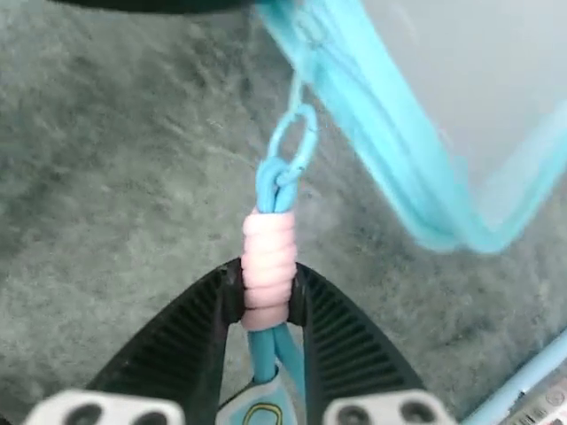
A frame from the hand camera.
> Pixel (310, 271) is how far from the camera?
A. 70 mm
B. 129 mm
B
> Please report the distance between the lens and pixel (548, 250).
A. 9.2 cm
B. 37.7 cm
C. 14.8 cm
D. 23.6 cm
D
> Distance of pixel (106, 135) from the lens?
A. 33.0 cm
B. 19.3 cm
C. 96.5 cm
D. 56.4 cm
B
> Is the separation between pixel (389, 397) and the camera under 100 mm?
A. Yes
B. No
A
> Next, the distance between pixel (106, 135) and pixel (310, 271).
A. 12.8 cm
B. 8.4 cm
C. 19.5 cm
A
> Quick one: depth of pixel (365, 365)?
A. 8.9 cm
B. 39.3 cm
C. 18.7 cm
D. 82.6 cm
A
